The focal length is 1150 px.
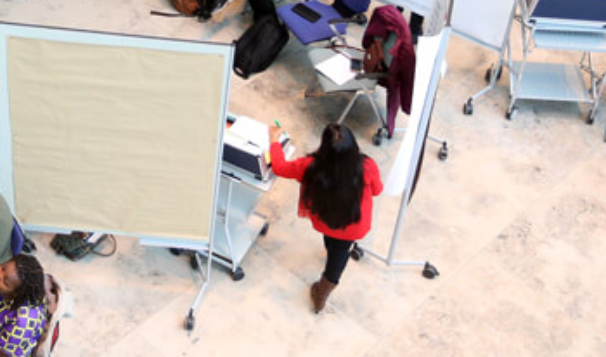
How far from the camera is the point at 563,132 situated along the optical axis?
26.9 ft

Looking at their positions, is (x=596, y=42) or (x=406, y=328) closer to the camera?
(x=406, y=328)

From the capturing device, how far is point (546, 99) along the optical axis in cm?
823

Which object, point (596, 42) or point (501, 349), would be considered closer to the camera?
point (501, 349)

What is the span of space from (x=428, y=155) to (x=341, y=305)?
4.95 feet

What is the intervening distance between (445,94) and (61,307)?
151 inches

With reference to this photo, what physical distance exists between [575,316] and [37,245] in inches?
125

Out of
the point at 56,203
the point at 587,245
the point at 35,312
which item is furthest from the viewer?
the point at 587,245

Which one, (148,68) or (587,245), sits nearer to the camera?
(148,68)

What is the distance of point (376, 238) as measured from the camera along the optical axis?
23.7ft

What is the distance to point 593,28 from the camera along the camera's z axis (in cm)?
800

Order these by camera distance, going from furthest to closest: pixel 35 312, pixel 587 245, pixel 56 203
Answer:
1. pixel 587 245
2. pixel 56 203
3. pixel 35 312

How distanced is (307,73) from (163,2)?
132 cm

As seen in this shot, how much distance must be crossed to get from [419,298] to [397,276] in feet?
0.66

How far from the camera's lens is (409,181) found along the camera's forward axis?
21.0 feet

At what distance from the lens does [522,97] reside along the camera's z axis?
26.8 feet

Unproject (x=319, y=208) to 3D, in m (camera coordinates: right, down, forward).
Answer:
(0.08, 0.16, 6.21)

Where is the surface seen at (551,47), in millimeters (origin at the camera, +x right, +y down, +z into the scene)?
(1641, -879, 7981)

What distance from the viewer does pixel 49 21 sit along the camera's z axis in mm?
8348

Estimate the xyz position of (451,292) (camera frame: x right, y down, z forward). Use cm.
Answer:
(85, 66, 697)

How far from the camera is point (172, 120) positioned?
5880 millimetres

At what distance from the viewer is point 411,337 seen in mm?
6681

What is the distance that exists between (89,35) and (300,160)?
1.44 m
